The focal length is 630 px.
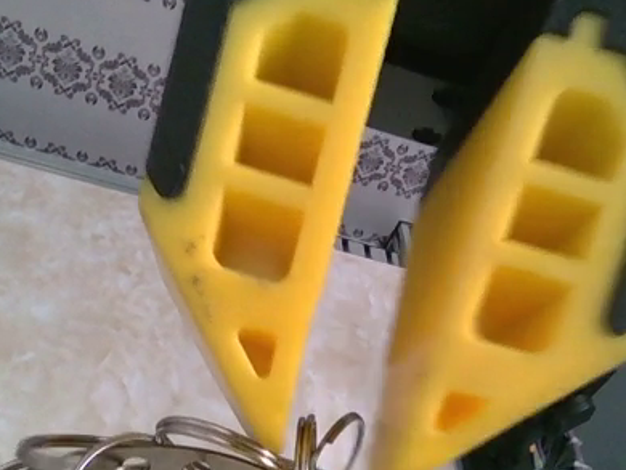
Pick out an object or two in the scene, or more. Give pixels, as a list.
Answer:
- keyring (302, 459)

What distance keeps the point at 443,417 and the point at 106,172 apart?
2.358 feet

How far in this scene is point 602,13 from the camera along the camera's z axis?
8.2 cm

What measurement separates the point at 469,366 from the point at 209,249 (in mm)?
36

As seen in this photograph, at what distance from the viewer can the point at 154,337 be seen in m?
0.546

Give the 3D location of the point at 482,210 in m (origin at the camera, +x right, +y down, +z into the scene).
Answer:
(0.021, -0.003, 0.081)

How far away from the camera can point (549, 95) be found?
82 millimetres

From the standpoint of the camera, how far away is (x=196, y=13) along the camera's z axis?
0.268ft

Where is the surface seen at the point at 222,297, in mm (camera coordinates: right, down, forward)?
(-12, 8, 81)

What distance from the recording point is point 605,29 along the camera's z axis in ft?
0.269

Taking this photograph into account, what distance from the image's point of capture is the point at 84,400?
476 mm

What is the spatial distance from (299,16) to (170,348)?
0.493 metres

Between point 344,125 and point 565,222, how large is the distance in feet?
0.104

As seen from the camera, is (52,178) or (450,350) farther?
(52,178)

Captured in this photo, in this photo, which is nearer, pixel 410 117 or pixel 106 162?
pixel 410 117

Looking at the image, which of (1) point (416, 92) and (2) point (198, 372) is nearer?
(1) point (416, 92)

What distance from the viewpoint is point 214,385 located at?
0.530m

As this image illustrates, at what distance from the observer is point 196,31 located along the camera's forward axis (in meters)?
0.082
